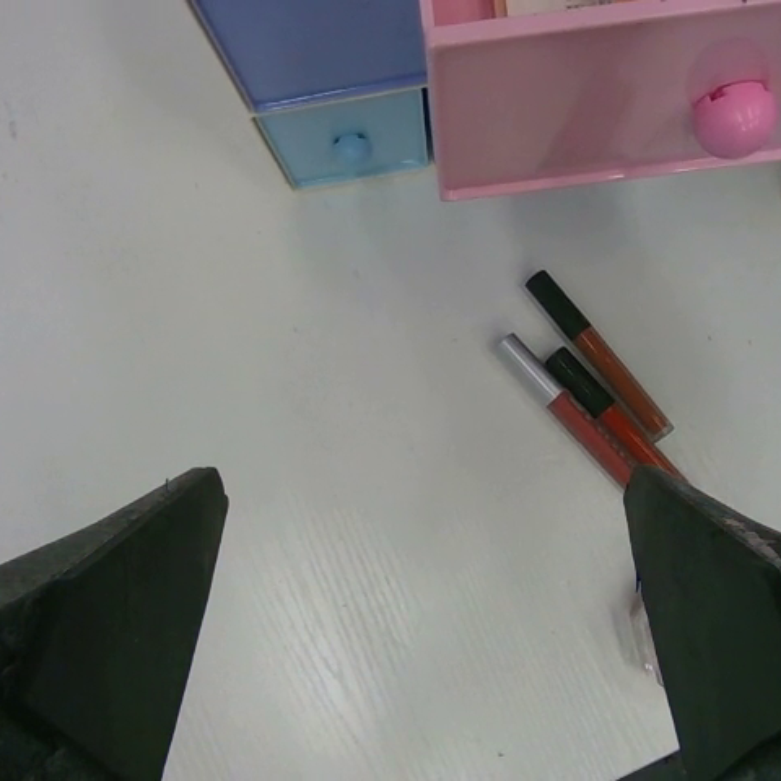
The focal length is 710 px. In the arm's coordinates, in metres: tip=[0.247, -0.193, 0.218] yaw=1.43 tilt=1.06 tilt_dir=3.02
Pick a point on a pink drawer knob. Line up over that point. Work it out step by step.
Pink drawer knob: pixel (734, 113)
Spot straight below the gripper: (446, 503)
Offset right in the image ≈ 0.074 m
Offset up in the image ≈ 0.086 m
Image right, in the arm's axes = (cos(yaw), sin(yaw)) = (cos(1.43), sin(1.43)) = (0.140, 0.990)
Image up, in the arm's axes = (-sin(yaw), cos(yaw)) = (-0.990, 0.140)
Move = offset right × image right + offset up × image up = 0.074 × (0.140, 0.990) + 0.086 × (-0.990, 0.140) = (-0.075, 0.085) m
New position = tip + move = (0.247, -0.193) + (-0.075, 0.085) = (0.172, -0.108) m
Distance to move = √((-0.075)² + 0.085²) = 0.113 m
Already lined up (within 0.02 m)? 0.113 ≥ 0.02, so no
